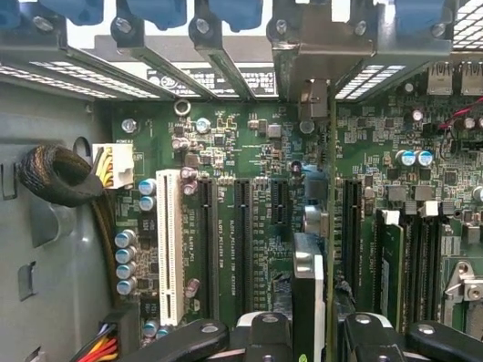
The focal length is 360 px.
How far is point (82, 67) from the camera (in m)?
0.115
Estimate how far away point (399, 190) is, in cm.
20.2
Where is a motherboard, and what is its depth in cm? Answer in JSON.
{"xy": [265, 150], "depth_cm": 20.4}
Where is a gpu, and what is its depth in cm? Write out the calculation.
Location: (309, 321)
Edge pixels: (291, 310), (324, 309)
Size in pixels = sqrt((324 - 291)^2 + (310 - 309)^2) = 33 px
Real size: about 1.3 cm
Distance from the camera = focal length * real size / size in pixels = 360 * 1.3 / 33 = 14.2 cm
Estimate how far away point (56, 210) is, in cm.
16.0
